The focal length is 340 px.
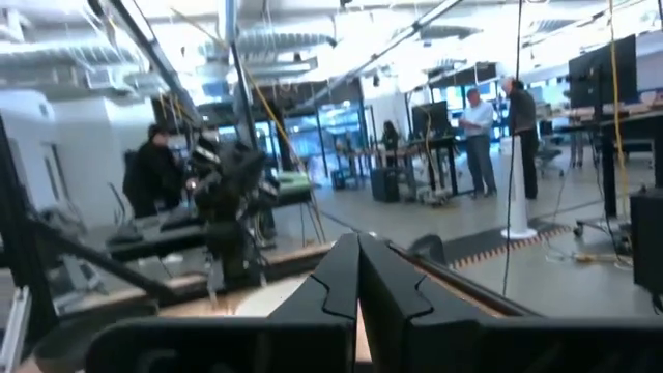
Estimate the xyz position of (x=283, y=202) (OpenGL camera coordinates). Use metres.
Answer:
(-0.169, -0.051, -1.242)

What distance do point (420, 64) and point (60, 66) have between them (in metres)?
5.204

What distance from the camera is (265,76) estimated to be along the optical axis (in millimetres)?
5596

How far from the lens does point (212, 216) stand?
0.688 meters

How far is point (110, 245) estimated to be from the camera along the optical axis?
1080 mm

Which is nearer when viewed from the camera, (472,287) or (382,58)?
(472,287)

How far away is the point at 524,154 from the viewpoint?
3912mm

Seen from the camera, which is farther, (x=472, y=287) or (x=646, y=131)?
(x=646, y=131)

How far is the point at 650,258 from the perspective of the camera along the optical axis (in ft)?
7.255

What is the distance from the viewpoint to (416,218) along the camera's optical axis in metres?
4.645

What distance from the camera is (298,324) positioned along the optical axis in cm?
3.5

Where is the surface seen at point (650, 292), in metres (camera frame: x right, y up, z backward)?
(2.109, -0.682, -2.185)

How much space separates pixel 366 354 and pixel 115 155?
5.222 m

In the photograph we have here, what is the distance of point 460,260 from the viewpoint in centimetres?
299.3

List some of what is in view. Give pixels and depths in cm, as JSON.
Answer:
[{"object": "table", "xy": [261, 302], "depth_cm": 66.9}]

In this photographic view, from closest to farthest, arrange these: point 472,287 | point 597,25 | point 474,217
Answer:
point 472,287, point 474,217, point 597,25

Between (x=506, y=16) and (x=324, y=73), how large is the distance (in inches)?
116.04

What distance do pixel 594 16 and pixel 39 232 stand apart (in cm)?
656.1
